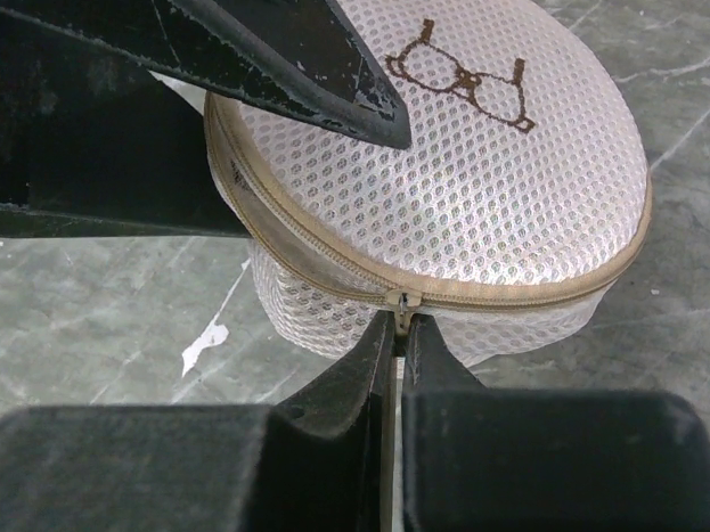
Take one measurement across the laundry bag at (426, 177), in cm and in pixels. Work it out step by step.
Real size ≈ 14.8 cm
Opposite edges: (213, 177), (649, 177)
Apparent size = 649 - 213 = 436 px
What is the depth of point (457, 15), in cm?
18.7
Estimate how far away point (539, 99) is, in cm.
18.1
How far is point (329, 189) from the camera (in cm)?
13.7
